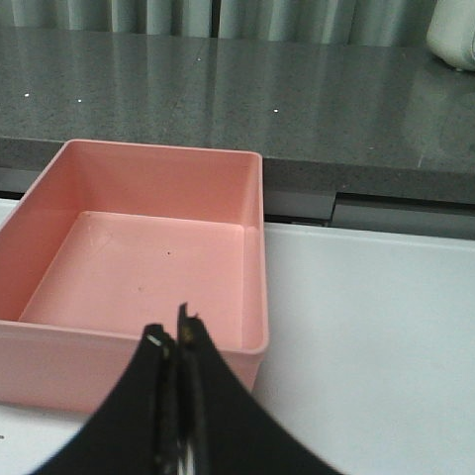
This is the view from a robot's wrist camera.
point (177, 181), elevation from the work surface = 5.9 cm
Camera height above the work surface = 34.8 cm
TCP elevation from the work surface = 25.7 cm
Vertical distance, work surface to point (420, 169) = 9.0 cm
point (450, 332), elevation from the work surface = 0.0 cm
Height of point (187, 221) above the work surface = 0.0 cm
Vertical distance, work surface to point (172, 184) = 5.5 cm
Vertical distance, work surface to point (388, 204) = 3.2 cm
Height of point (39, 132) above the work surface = 9.3 cm
